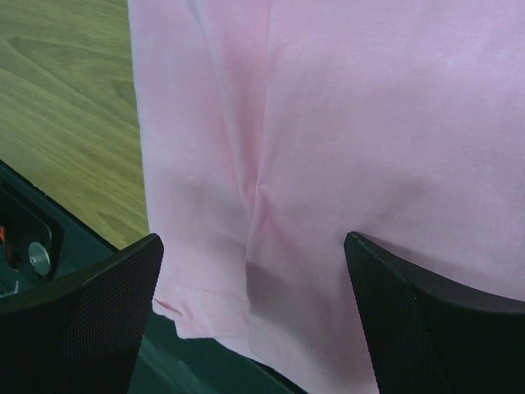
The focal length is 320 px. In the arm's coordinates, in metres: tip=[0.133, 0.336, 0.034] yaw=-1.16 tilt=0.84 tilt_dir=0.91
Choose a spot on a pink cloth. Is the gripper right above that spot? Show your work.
Pink cloth: pixel (305, 122)
Going straight down, the gripper lands at: (271, 230)
Error right in the picture ≈ 0.018 m
Error up in the picture ≈ 0.054 m
Picture right, in the arm's axes = (cos(yaw), sin(yaw)) = (cos(-1.16), sin(-1.16)) = (0.399, -0.917)
Picture up, in the arm's axes = (-sin(yaw), cos(yaw)) = (0.917, 0.399)
Move = error right × picture right + error up × picture up = 0.018 × (0.399, -0.917) + 0.054 × (0.917, 0.399) = (0.057, 0.005) m
New position = tip + move = (0.133, 0.336) + (0.057, 0.005) = (0.190, 0.341) m
Distance to move = √(0.057² + 0.005²) = 0.057 m
Lined up (within 0.02 m)? 0.057 ≥ 0.02, so no
